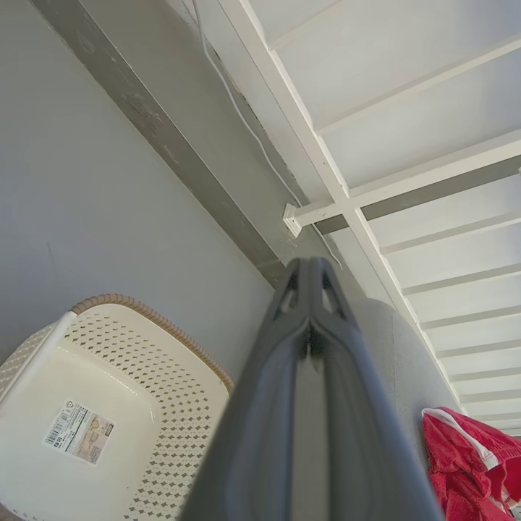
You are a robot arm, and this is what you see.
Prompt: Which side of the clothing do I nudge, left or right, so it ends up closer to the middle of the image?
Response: right

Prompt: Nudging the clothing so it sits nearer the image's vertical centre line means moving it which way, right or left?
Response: left

